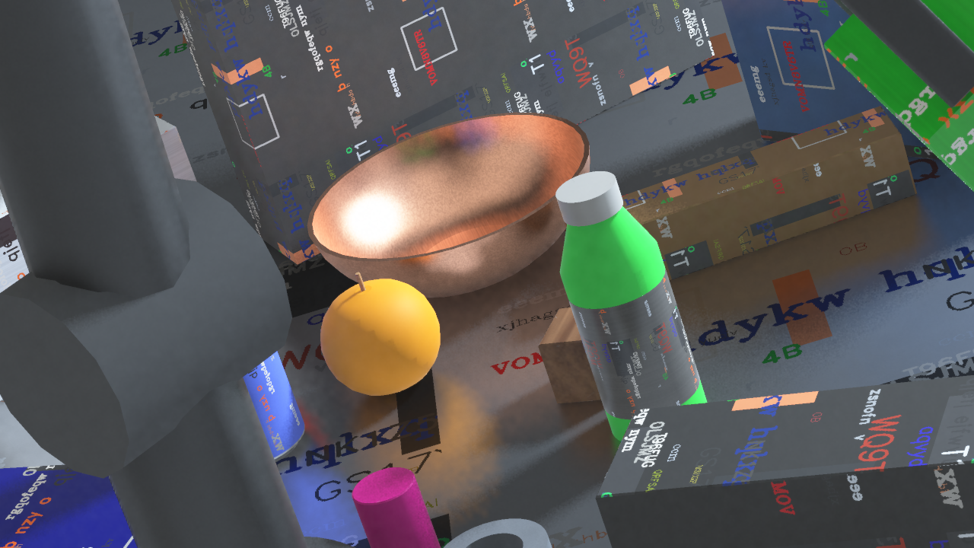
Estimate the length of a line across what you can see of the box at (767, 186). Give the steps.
True size ≈ 5.2 cm
Endpoints: (754, 150), (786, 239)
Size in the image = √((786 - 754)² + (239 - 150)²) = 95 px
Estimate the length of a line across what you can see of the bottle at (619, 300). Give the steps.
True size ≈ 4.9 cm
Endpoints: (573, 316), (670, 285)
Size in the image = √((670 - 573)² + (316 - 285)²) = 102 px
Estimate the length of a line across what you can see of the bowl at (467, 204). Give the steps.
True size ≈ 15.3 cm
Endpoints: (321, 253), (589, 164)
Size in the image = √((589 - 321)² + (253 - 164)²) = 282 px
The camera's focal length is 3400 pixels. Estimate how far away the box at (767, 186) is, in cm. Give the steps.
Depth = focal length · true size / size in the image = 3400 · 5.2 / 95 = 186.1 cm
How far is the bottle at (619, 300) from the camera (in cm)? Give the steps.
Depth = focal length · true size / size in the image = 3400 · 4.9 / 102 = 163.3 cm
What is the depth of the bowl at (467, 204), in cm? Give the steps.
Depth = focal length · true size / size in the image = 3400 · 15.3 / 282 = 184.5 cm
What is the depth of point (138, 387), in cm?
144.7
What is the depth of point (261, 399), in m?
1.742
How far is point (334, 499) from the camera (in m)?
1.708
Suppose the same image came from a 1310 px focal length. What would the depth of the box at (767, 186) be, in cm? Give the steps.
Depth = focal length · true size / size in the image = 1310 · 5.2 / 95 = 71.7 cm
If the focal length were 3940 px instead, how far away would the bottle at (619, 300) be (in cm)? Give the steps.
Depth = focal length · true size / size in the image = 3940 · 4.9 / 102 = 189.3 cm
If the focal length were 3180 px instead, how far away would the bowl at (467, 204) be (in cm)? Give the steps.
Depth = focal length · true size / size in the image = 3180 · 15.3 / 282 = 172.5 cm
